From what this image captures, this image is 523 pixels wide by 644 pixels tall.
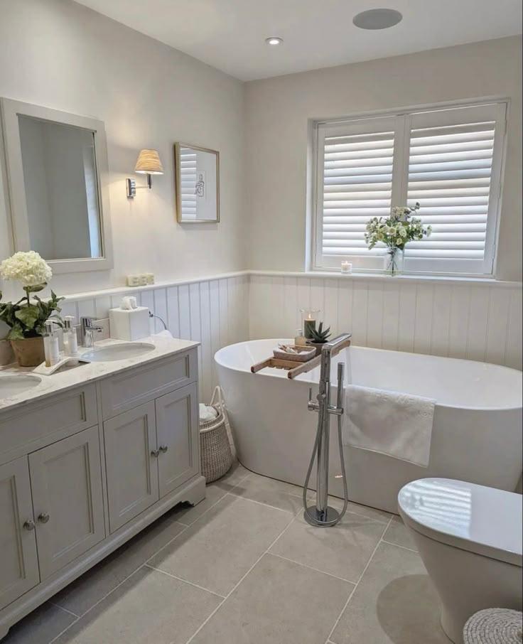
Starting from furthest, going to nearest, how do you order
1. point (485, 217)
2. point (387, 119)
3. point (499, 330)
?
1. point (387, 119)
2. point (485, 217)
3. point (499, 330)

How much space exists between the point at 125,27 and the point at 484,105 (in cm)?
177

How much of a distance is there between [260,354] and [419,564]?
1.52 metres

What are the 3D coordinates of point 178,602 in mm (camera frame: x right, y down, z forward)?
(-299, 1005, 1702)

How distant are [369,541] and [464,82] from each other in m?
1.92

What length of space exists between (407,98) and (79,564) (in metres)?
2.63

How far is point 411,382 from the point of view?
8.90ft

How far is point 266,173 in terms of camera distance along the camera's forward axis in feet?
10.5

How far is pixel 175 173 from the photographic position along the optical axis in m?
2.68

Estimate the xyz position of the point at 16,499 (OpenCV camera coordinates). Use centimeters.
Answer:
(-76, 55, 148)

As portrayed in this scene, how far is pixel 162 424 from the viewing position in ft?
6.70

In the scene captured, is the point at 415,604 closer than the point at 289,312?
Yes

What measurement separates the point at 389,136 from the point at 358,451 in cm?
179

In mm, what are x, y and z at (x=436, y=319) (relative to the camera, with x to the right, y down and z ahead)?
(909, -13, 2463)

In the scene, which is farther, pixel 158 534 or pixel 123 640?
pixel 158 534

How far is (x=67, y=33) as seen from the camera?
2033 millimetres

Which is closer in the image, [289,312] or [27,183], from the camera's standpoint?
[27,183]

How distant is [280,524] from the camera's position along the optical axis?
2141 mm

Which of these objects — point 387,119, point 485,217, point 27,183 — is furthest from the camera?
point 387,119

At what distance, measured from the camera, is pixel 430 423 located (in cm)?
193

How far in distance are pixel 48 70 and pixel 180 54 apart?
895mm

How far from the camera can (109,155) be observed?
7.45 ft

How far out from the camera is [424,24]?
71.8 inches
